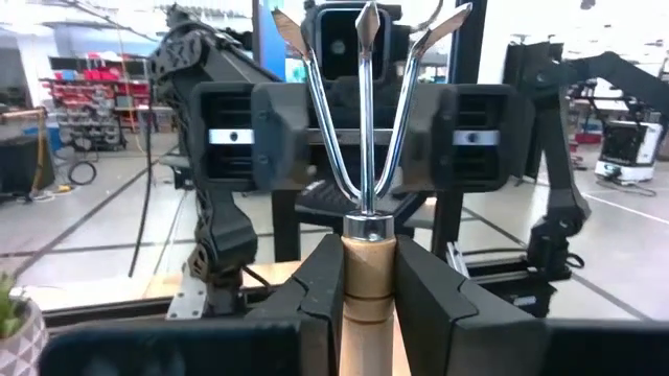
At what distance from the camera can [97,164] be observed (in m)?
4.80

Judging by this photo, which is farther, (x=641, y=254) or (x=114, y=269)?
(x=641, y=254)

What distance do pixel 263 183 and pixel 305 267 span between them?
11.1 centimetres

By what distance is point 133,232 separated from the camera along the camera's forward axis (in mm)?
2779

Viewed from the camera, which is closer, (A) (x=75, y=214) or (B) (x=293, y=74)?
(B) (x=293, y=74)

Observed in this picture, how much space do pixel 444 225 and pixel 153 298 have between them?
49.7cm

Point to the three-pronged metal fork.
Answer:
(364, 136)

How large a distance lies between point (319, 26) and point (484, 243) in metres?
2.75

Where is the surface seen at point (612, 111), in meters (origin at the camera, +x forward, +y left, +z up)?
(4.270, -3.503, 1.020)

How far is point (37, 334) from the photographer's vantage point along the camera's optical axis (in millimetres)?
339

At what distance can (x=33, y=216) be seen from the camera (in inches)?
119.32

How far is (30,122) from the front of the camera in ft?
12.92

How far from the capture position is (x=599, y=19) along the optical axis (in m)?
4.15

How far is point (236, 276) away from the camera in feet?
1.67

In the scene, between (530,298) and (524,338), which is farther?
(530,298)

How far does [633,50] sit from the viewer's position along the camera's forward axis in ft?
13.43

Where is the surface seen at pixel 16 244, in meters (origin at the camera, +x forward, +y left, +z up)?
(2.538, 2.433, -0.408)

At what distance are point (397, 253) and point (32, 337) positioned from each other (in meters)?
0.42
